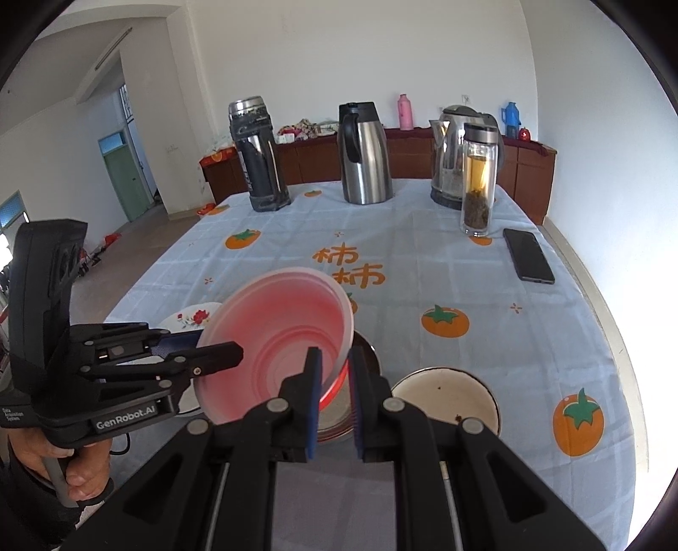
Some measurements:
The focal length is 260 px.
Prompt: Could you work out the distance between the surface at (143, 430) and the surface at (340, 236)?
Response: 47.7 cm

Prompt: Which is closer: the surface at (210, 146), the surface at (143, 430)?
Response: the surface at (143, 430)

Prompt: Let me know the depth of the surface at (291, 279).
Response: 17.7 cm

Prompt: How far from the surface at (278, 136) is the surface at (291, 279)?
Response: 266.7 cm

